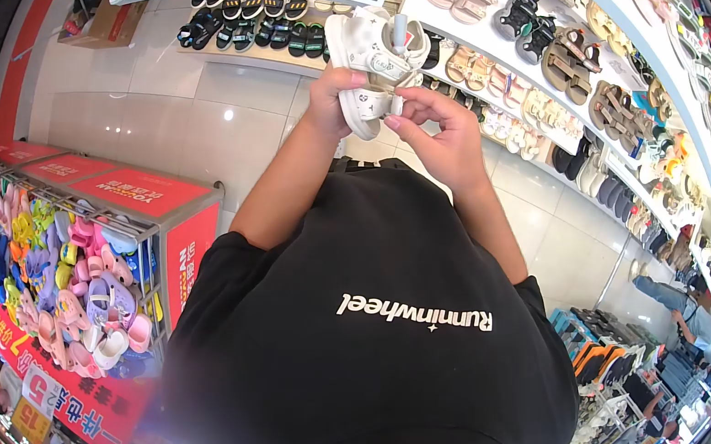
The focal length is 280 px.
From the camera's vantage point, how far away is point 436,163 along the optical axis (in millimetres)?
282

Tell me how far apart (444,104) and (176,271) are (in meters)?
1.131

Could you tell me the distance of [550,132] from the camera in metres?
0.939

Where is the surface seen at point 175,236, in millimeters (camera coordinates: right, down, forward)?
(-684, 44, 908)

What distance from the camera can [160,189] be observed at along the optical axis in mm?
1092

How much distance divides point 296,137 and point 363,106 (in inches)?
3.59

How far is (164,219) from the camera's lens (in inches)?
32.94

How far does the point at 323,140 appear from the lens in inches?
12.74

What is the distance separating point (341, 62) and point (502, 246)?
29.4cm

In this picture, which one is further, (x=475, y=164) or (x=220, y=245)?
(x=220, y=245)

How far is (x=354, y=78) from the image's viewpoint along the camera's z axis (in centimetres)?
25.0

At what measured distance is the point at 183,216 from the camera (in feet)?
3.104

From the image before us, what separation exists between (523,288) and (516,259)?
49 mm

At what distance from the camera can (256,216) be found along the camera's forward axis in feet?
1.129

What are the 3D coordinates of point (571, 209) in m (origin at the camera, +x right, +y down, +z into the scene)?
(1.562, -0.124, 1.604)

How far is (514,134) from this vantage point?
4.081 ft

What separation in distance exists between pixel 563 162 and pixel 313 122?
142.0cm

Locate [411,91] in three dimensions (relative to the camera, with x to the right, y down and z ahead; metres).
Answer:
(0.057, -0.137, 0.268)

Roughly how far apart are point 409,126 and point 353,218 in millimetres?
113
